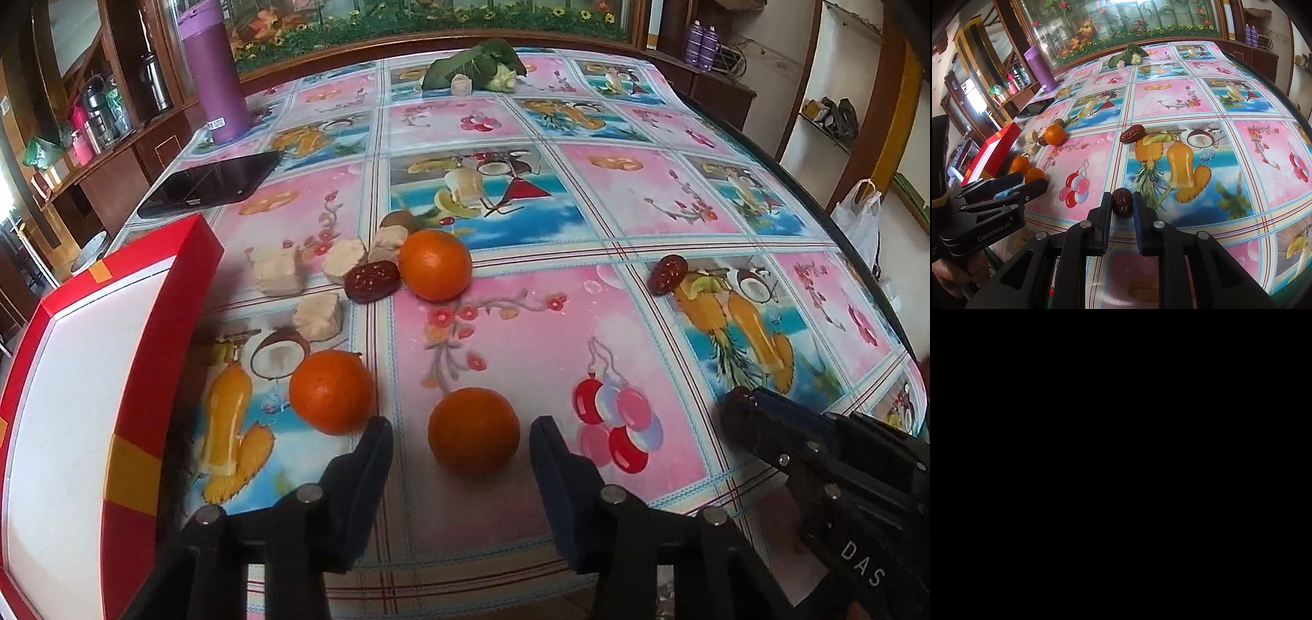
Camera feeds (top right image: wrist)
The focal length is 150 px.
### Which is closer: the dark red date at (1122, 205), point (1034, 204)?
the dark red date at (1122, 205)

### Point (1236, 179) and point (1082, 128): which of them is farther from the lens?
point (1082, 128)

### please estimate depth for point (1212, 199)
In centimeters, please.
10.5 cm

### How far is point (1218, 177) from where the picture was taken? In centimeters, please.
11.5 cm

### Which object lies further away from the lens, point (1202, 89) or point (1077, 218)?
point (1202, 89)

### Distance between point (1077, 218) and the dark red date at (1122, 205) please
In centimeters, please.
5.1 cm

